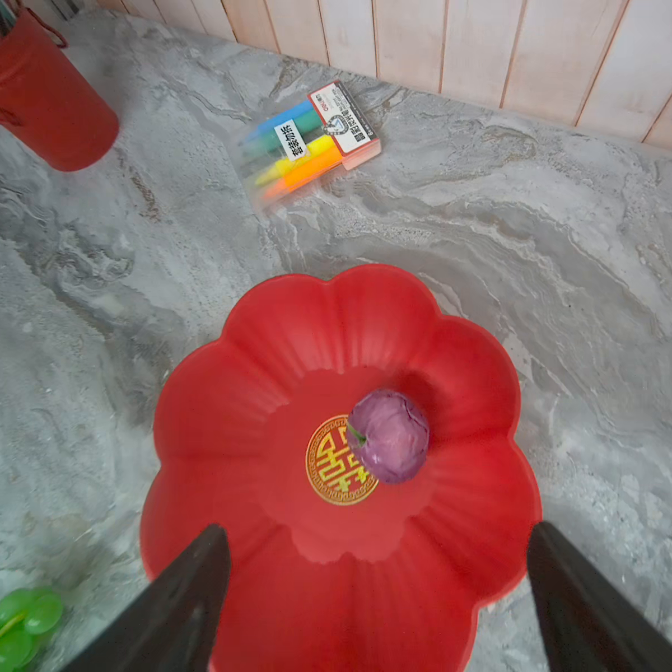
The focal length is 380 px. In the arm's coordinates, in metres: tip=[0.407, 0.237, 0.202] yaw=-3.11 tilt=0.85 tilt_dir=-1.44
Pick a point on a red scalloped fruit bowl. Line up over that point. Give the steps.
Red scalloped fruit bowl: at (369, 568)
Spot straight below the gripper: (414, 512)
Offset right in the image ≈ -0.031 m
Offset up in the image ≈ -0.032 m
Image right, in the arm's axes = (cos(yaw), sin(yaw)) = (cos(-3.11), sin(-3.11)) = (-1.000, -0.032)
Image up, in the arm's axes = (-sin(yaw), cos(yaw)) = (0.032, -1.000)
Move = offset right × image right + offset up × image up = -0.031 × (-1.000, -0.032) + (-0.032) × (0.032, -1.000) = (0.030, 0.033) m
Goal = tip + move = (0.407, 0.237) + (0.030, 0.033) = (0.437, 0.270) m
Distance to move = √(0.030² + 0.033²) = 0.045 m
Lined up to begin with (within 0.02 m)? 0.045 ≥ 0.02, so no
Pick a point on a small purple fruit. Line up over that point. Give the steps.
Small purple fruit: at (388, 435)
Spot straight below the gripper: (414, 512)
Offset right in the image ≈ -0.013 m
Offset up in the image ≈ 0.044 m
Image right, in the arm's axes = (cos(yaw), sin(yaw)) = (cos(-3.11), sin(-3.11)) = (-1.000, -0.032)
Image up, in the arm's axes = (-sin(yaw), cos(yaw)) = (0.032, -1.000)
Move = offset right × image right + offset up × image up = -0.013 × (-1.000, -0.032) + 0.044 × (0.032, -1.000) = (0.014, -0.044) m
Goal = tip + move = (0.407, 0.237) + (0.014, -0.044) = (0.421, 0.193) m
Distance to move = √(0.014² + (-0.044)²) = 0.046 m
Lined up to begin with (within 0.02 m)? 0.046 ≥ 0.02, so no
